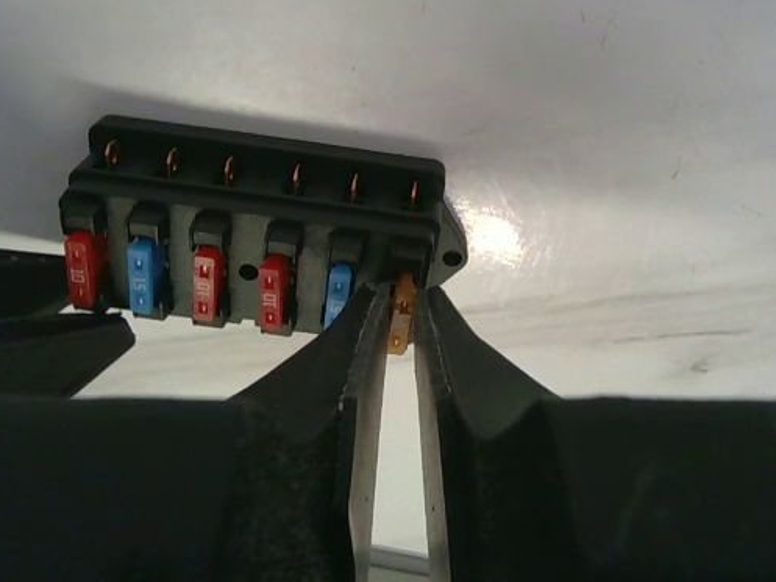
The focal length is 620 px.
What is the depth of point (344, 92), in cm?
15.7
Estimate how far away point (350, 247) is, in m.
0.14
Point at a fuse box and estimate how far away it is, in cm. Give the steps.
Location: (211, 227)
Endpoints: (60, 206), (464, 262)
Size in the image = √((464 − 60)² + (262 − 206)²) = 408 px
Physical size ≈ 10.2 cm
Distance = focal length × physical size ÷ size in the image = 620 × 10.2 ÷ 408 = 15.5 cm
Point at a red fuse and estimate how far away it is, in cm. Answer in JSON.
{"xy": [86, 251], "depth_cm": 14.1}
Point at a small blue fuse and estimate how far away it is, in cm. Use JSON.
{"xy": [145, 255], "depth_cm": 14.2}
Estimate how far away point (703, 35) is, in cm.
14.8
